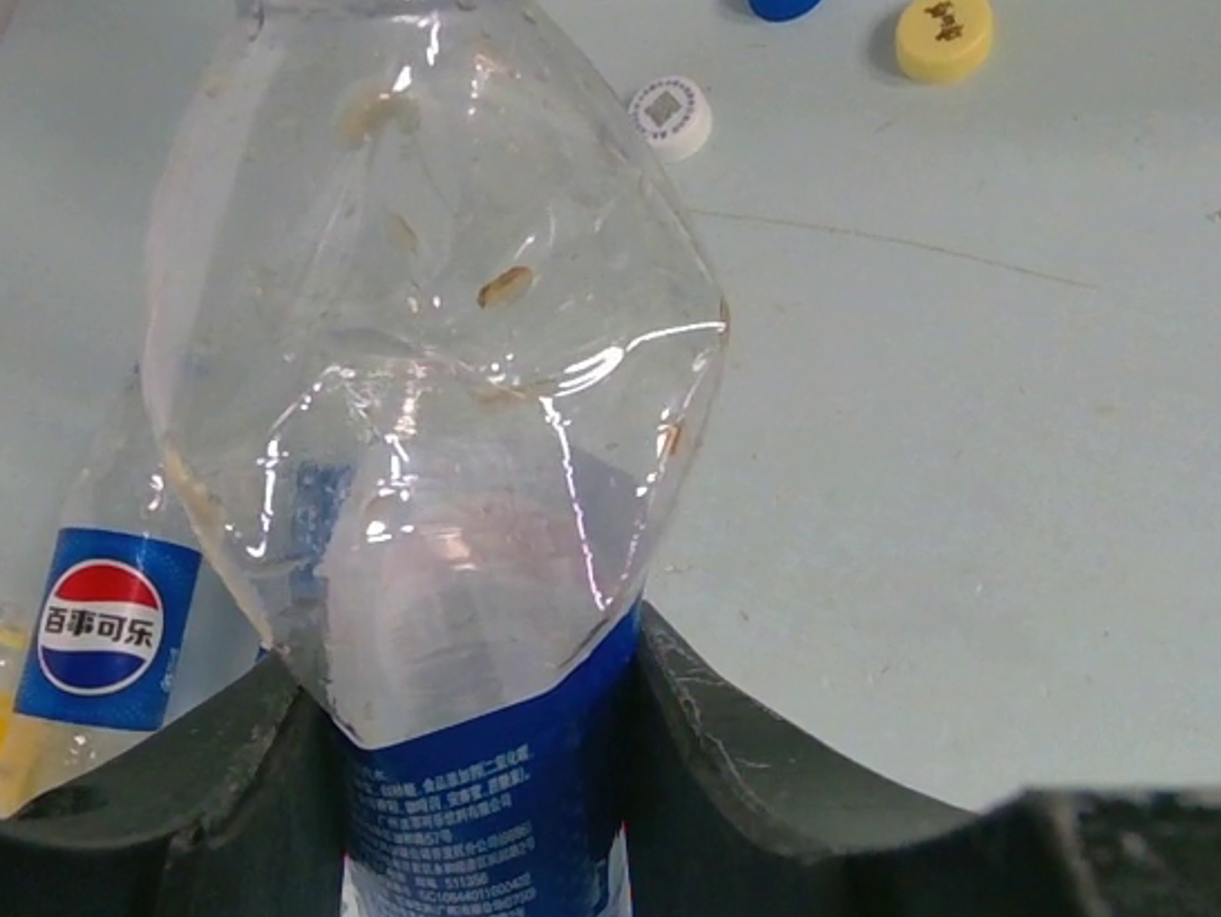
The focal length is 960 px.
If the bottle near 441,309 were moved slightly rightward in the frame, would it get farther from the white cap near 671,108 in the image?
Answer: No
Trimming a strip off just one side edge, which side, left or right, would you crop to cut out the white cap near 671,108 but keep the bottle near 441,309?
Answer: Right
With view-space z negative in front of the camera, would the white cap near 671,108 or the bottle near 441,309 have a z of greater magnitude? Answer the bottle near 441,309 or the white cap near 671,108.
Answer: The white cap
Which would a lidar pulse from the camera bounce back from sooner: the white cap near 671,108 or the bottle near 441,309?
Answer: The bottle
